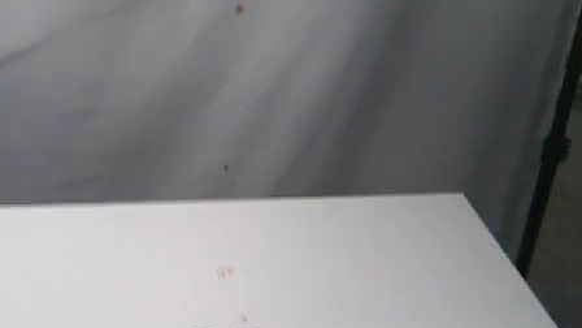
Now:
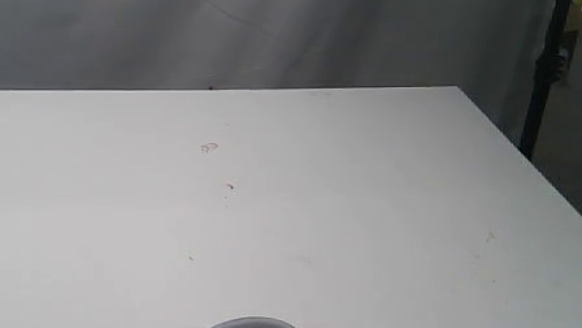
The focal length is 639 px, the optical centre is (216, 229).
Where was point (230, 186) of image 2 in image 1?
[245, 321]
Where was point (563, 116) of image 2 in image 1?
[579, 145]
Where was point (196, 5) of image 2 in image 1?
[211, 94]
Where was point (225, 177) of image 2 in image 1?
[240, 310]
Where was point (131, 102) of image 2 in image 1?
[152, 218]
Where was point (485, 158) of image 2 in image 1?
[486, 282]
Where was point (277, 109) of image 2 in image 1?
[289, 224]
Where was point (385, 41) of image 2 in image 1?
[394, 120]
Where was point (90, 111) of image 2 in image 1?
[114, 230]
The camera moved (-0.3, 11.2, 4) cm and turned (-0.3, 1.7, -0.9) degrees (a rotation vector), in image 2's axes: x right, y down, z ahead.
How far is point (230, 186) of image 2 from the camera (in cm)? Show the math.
Match in image 1: (245, 321)
Lens distortion: small
Without the rotation = (245, 321) rotated by (0.3, -1.7, 0.9) degrees = (225, 318)
Disparity in y = 318 - 186 = 132 px
Pixels from centre = 318 - 229 = 89 px
Depth = (focal length · move down - pixels from centre · move ahead) / disparity = (639 · 11.2 - 89 · 4) / 132 = (7156.8 - 356) / 132 = 6800.8 / 132 = 51.5 cm
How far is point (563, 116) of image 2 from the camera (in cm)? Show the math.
Match in image 1: (579, 145)
Lens distortion: small
Without the rotation = (579, 145) rotated by (0.3, -1.7, 0.9) degrees = (556, 148)
Disparity in y = 148 - 116 = 32 px
Pixels from centre = 148 - 229 = -81 px
Depth = (focal length · move down - pixels from centre · move ahead) / disparity = (639 · 11.2 - (-81) · 4) / 32 = (7156.8 - (-324)) / 32 = 7480.8 / 32 = 233.8 cm
